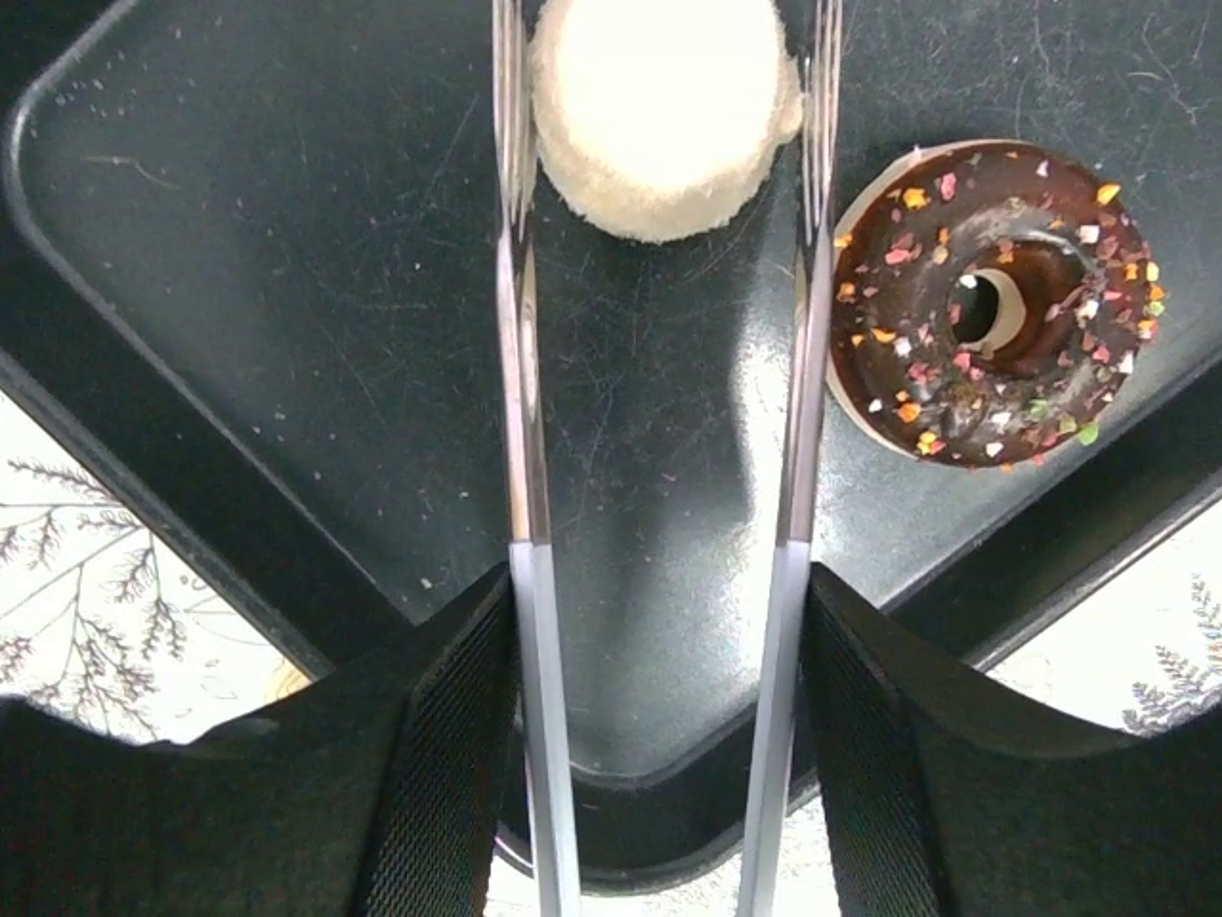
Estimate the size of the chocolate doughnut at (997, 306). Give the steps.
True size ≈ 6.7 cm
Edge pixels: (835, 295), (1161, 313)
Size in pixels = sqrt((1161 - 835)^2 + (313 - 295)^2) = 326 px
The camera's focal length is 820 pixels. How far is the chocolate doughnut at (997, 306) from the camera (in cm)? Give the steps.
Distance = focal length * true size / size in pixels = 820 * 6.7 / 326 = 16.9 cm
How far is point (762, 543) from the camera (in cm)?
20.2
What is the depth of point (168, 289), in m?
0.18
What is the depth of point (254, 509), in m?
0.18
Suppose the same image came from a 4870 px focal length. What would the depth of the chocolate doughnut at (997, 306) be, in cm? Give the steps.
Distance = focal length * true size / size in pixels = 4870 * 6.7 / 326 = 100.1 cm
